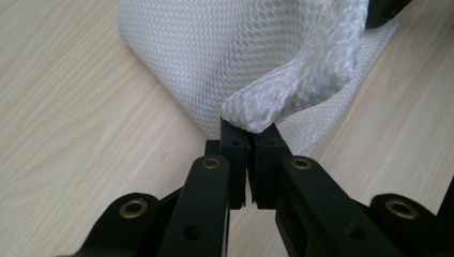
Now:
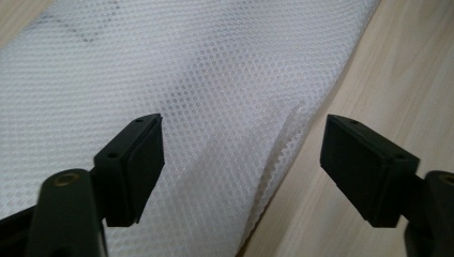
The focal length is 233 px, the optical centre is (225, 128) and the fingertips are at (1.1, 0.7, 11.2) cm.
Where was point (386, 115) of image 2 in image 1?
[380, 117]
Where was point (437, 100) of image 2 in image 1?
[424, 110]
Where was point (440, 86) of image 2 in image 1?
[427, 99]
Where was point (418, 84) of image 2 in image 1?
[408, 96]
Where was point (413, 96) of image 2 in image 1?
[404, 105]
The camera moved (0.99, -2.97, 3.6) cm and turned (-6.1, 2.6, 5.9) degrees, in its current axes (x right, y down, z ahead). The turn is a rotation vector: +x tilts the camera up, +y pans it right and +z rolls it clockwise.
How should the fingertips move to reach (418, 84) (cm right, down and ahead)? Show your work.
Same point in image 1: (408, 96)
Lens distortion: small
Without the rotation = (408, 96) rotated by (6.1, -2.6, -5.9) degrees = (390, 54)
Disparity in y = 54 - 84 = -30 px
Pixels from centre = 54 - 128 = -74 px
Depth = (focal length * move down - pixels from centre * move ahead) / disparity = (233 * (-2.97) - (-74) * 3.6) / (-30) = (-692.01 - (-266.4)) / (-30) = -425.61 / (-30) = 14.2 cm
Right of the camera = (x - centre x) * depth / focal length = (418 - 225) * 14.2 / 233 = 11.8 cm
Down from the camera = (y - centre y) * depth / focal length = (84 - 128) * 14.2 / 233 = -2.7 cm
From the fingertips = (right, down, depth) - fingertips = (11.8, -2.7, 14.2) - (1.1, 0.7, 11.2) = (10.7, -3.4, 3.0) cm
Would the fingertips close on that exact spot? no
